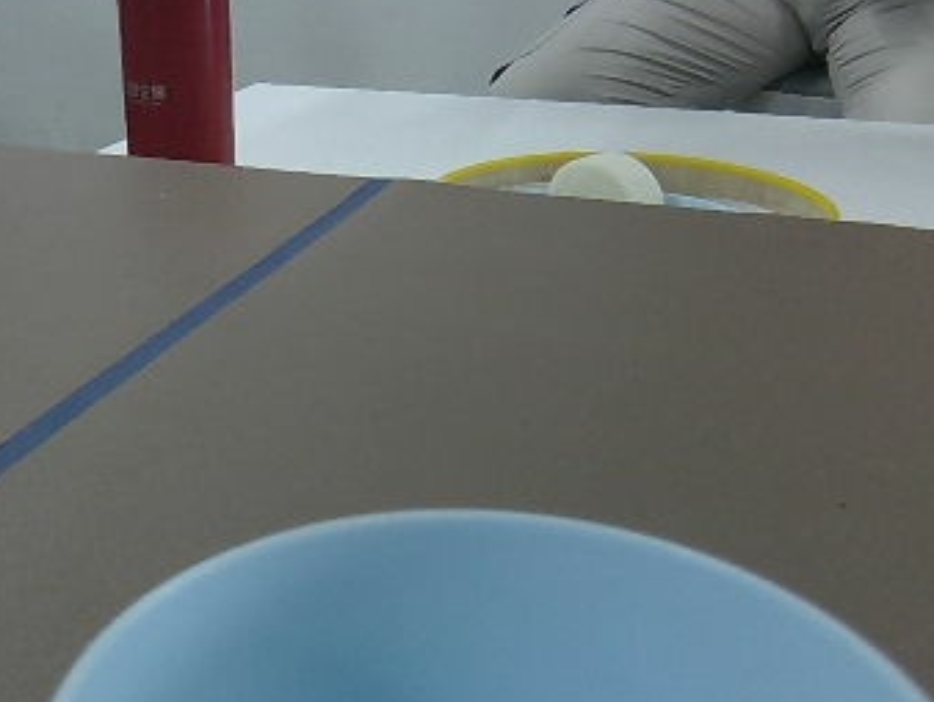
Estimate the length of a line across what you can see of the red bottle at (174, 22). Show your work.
Physical size ~ 6.4 cm
Endpoints: (118, 25), (232, 20)
Size in the image = sqrt((232 - 118)**2 + (25 - 20)**2) = 114 px
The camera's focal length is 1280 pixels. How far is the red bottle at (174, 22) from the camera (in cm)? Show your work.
Distance = focal length * physical size / size in the image = 1280 * 6.4 / 114 = 71.9 cm
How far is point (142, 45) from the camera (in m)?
0.72
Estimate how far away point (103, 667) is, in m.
0.12
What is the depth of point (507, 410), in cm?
36.6
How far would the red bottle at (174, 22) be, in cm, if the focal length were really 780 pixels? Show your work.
Distance = focal length * physical size / size in the image = 780 * 6.4 / 114 = 43.8 cm
